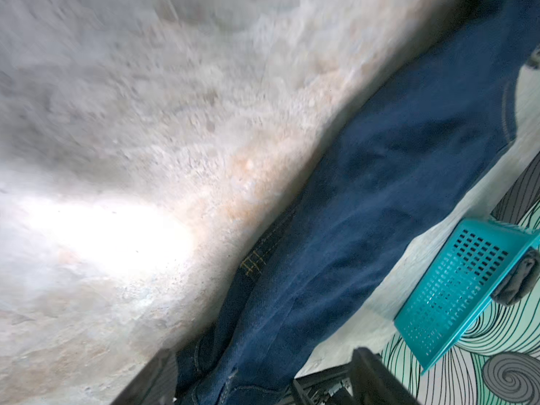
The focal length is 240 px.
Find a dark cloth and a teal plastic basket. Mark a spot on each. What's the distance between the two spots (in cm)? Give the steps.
Dark cloth: at (519, 282), depth ≈ 41.5 cm
Teal plastic basket: at (485, 247), depth ≈ 43.0 cm
Gap in the image plane ≈ 7.0 cm
Depth gap = 43.0 − 41.5 = 1.5 cm
Straight-line distance = √(gap in the image plane² + depth gap²) = √(7.0² + 1.5²) = 7.2 cm
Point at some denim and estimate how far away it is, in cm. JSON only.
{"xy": [432, 130], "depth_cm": 19.0}
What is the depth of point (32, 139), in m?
0.090
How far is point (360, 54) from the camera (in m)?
0.148
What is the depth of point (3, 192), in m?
0.092
